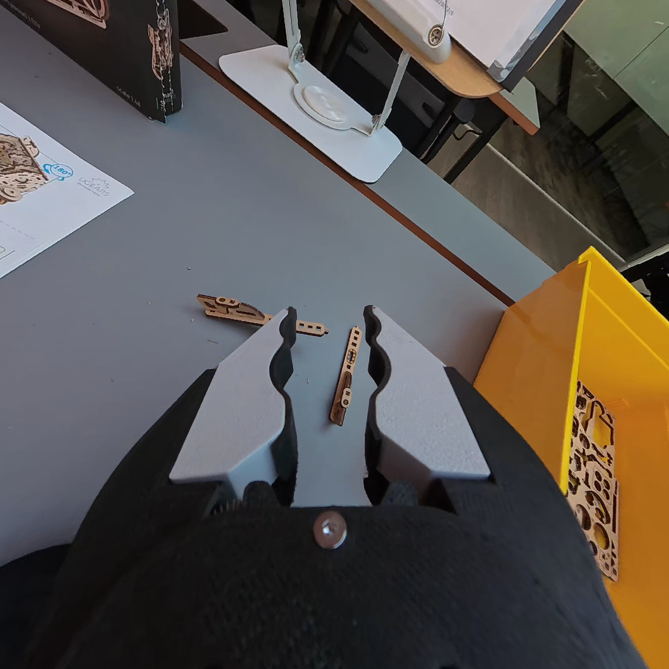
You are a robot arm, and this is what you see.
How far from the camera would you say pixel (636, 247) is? 363.9 cm.
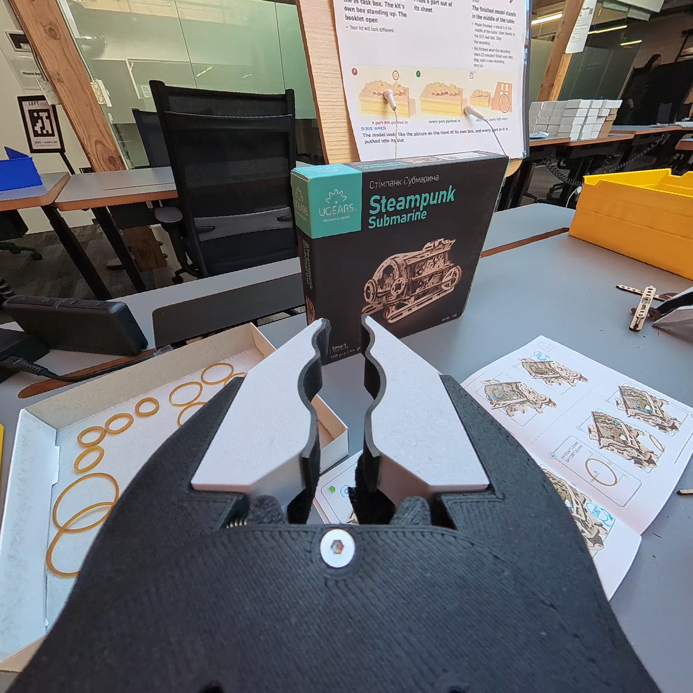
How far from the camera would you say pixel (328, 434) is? 23.2 cm.
